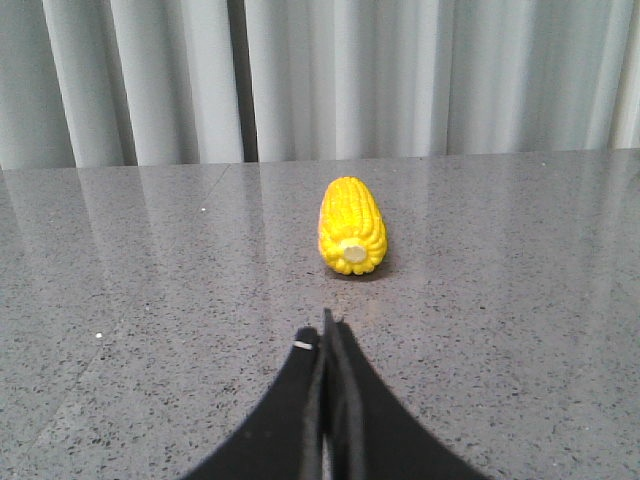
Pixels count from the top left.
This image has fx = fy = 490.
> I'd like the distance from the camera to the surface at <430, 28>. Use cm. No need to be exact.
Looks like 63 cm.
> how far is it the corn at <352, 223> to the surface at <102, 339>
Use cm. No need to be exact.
Close to 18 cm.
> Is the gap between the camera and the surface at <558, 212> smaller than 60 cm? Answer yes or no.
yes
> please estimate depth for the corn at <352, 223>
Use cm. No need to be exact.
About 35 cm.
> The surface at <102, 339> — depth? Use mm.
About 304 mm.
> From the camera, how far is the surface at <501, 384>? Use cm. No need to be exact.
It's about 25 cm away.
